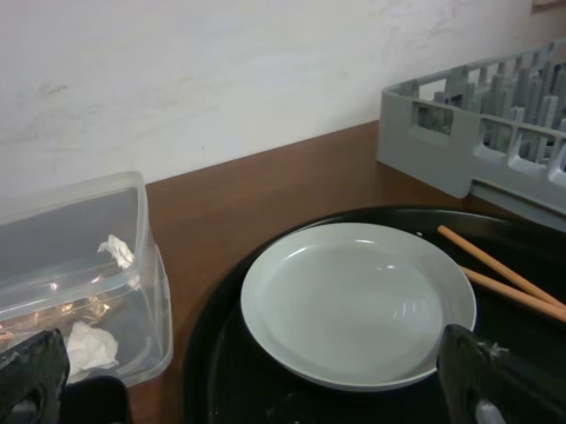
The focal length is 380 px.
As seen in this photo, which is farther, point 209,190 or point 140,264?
point 209,190

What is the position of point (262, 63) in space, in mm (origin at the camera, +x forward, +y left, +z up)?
(602, 34, 235)

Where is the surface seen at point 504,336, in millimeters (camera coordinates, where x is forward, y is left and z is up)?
(297, -165, -93)

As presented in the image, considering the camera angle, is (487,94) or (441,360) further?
(487,94)

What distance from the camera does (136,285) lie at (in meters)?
0.243

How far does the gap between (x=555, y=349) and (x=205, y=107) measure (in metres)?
0.514

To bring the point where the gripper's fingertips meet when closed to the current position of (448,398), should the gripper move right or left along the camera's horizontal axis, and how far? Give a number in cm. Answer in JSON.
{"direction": "right", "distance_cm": 4.7}

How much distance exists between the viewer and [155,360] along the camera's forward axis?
0.295 m

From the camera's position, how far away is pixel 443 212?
1.353 ft

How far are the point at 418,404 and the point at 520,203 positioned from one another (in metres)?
0.255

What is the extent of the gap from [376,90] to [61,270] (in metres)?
0.591

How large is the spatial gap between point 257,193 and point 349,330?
271 millimetres

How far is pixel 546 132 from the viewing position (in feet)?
1.203

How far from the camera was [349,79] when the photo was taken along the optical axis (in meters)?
0.680

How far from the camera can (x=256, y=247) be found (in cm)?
42.6

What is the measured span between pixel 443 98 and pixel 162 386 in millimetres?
530

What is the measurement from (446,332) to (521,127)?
0.364 metres

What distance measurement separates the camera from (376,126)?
27.84 inches

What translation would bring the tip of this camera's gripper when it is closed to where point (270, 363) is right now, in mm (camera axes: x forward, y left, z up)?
(198, 2, -82)

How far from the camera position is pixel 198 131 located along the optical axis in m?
0.605

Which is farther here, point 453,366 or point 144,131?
point 144,131

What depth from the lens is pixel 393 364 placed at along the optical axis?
282 millimetres

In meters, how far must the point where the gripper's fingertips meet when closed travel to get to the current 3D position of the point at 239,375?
0.213

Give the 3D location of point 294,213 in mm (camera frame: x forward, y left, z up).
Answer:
(483, -13, -2)

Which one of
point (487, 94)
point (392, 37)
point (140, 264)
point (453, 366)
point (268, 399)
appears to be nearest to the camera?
point (453, 366)

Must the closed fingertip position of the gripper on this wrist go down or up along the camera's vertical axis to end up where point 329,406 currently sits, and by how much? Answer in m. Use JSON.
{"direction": "down", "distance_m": 0.098}

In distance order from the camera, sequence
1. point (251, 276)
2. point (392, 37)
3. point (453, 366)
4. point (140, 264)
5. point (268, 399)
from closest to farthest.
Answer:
point (453, 366) → point (140, 264) → point (268, 399) → point (251, 276) → point (392, 37)
